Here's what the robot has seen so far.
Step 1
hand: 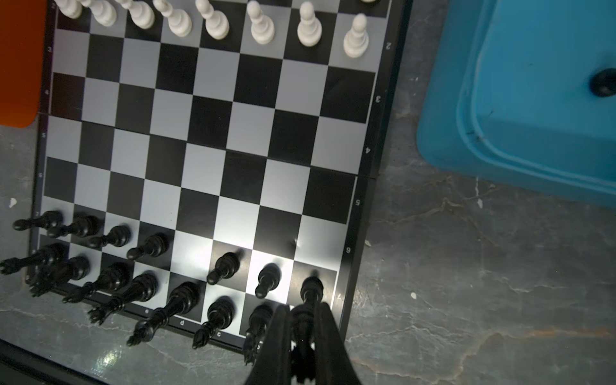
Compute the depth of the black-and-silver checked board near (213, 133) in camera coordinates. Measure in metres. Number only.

0.157

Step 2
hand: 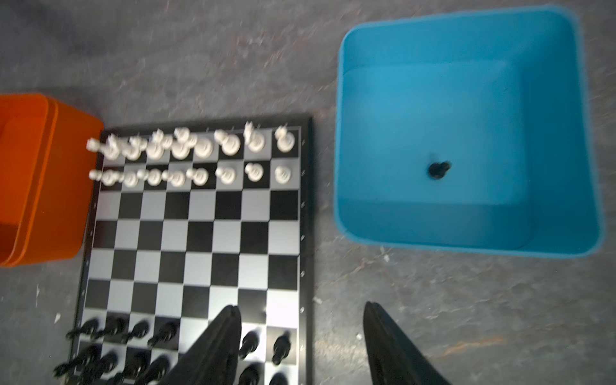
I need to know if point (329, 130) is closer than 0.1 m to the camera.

No.

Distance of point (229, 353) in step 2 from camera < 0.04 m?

No.

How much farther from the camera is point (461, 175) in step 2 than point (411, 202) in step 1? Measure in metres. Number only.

0.058

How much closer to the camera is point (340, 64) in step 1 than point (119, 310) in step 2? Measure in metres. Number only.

0.098

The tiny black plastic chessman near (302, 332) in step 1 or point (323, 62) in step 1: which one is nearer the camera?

tiny black plastic chessman near (302, 332) in step 1

